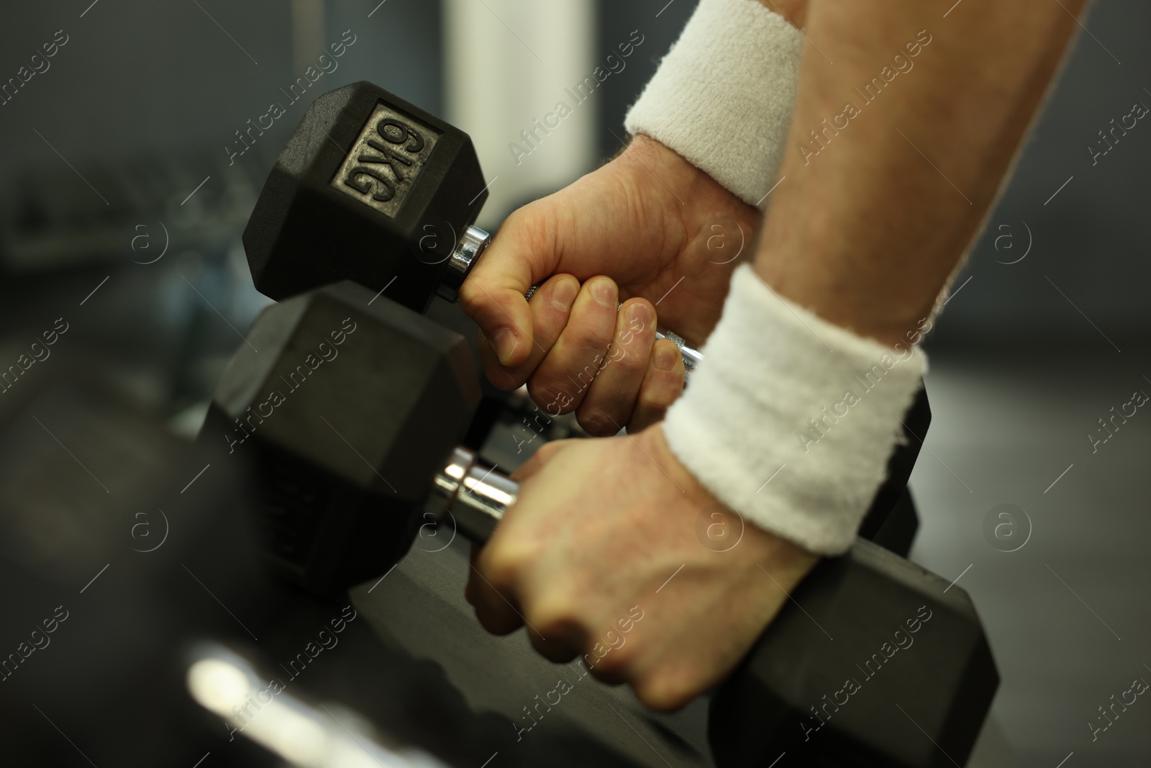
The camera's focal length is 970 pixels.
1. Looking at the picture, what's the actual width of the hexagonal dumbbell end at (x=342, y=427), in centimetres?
8.6 cm, roughly.
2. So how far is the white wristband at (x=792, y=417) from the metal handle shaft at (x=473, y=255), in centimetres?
About 14.8 cm, straight-line.
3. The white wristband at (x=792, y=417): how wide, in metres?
roughly 0.075 m
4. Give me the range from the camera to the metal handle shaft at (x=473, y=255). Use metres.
Approximately 0.365 m.
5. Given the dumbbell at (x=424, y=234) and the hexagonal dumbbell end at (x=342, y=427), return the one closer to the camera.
The hexagonal dumbbell end is nearer.
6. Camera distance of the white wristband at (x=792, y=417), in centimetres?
27.2 cm or so.
